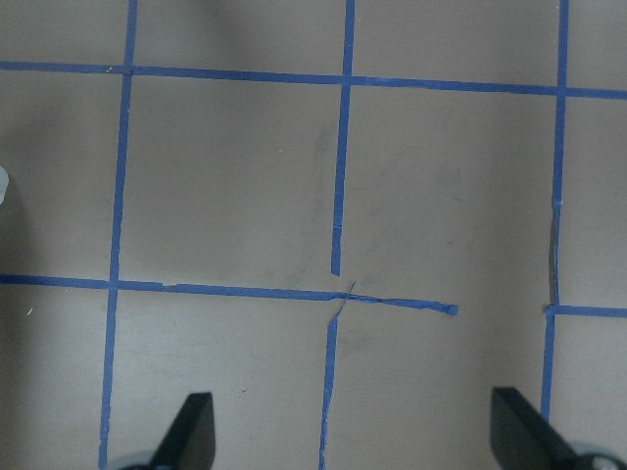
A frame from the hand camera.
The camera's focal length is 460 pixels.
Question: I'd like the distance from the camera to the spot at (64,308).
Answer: 19.9 in

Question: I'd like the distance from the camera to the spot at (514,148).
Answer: 19.6 in

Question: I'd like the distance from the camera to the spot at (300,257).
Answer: 19.8 in

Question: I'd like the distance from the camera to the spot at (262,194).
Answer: 19.8 in

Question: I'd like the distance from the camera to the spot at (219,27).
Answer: 19.8 in

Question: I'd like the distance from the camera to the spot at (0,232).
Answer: 19.9 in

